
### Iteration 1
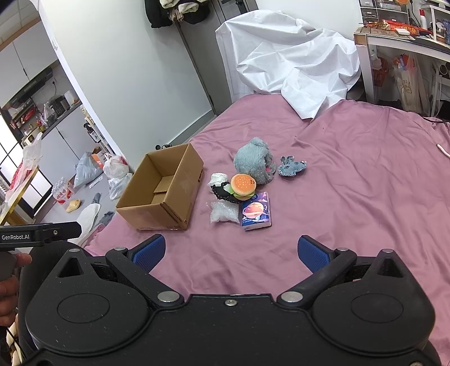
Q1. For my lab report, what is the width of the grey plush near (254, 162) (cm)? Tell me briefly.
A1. Somewhere near 9.3 centimetres.


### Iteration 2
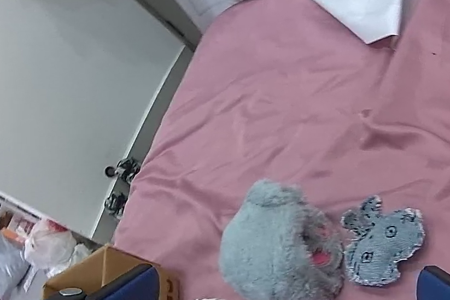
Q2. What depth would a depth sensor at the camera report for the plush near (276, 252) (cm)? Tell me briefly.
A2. It's about 26.2 centimetres away.

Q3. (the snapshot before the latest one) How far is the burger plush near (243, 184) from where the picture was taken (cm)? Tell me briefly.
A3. Its depth is about 39.2 centimetres.

